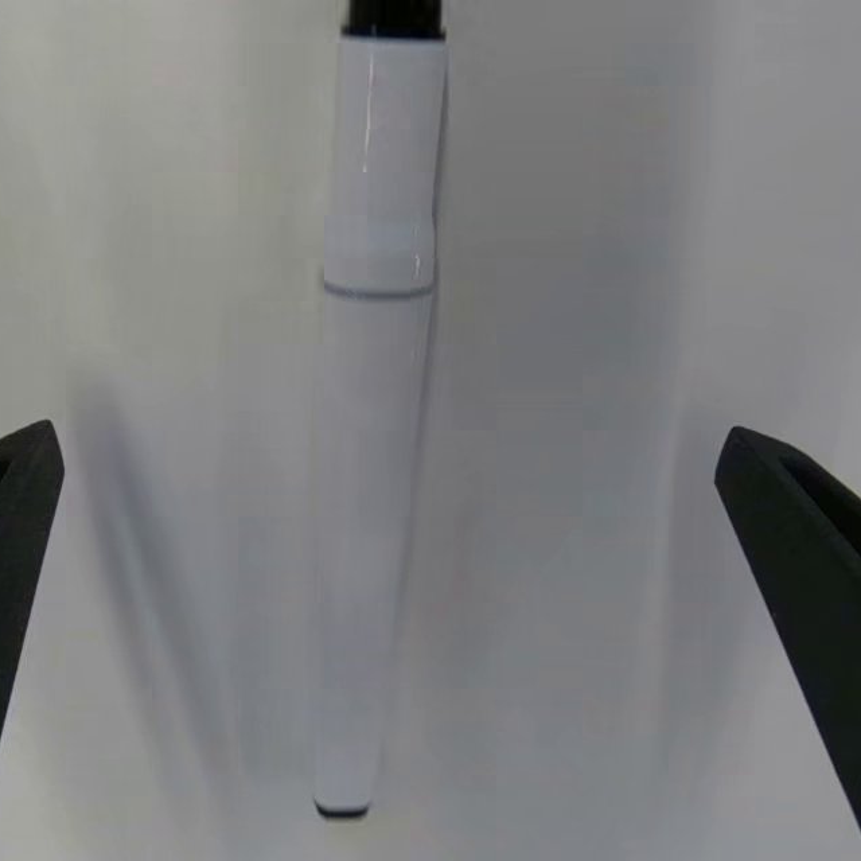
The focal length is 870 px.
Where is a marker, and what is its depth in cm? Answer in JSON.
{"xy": [374, 538], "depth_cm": 16.0}
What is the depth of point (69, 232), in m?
0.13
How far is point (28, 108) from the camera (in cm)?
12.2
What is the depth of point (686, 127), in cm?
12.4
